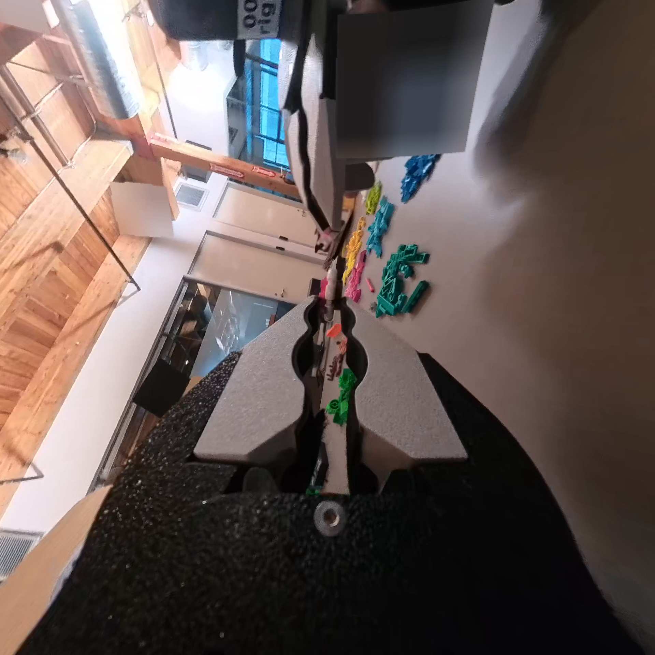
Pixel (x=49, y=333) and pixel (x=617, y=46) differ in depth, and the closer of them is pixel (x=617, y=46).
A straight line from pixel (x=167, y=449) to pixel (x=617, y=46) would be twenty-one centimetres long.
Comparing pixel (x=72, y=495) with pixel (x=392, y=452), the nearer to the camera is pixel (x=392, y=452).
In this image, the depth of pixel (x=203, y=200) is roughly four hundred eighty-three centimetres.
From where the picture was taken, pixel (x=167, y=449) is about six centimetres away.
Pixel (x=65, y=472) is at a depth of three hundred three centimetres.
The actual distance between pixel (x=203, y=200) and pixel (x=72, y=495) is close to four hundred forty-nine centimetres.
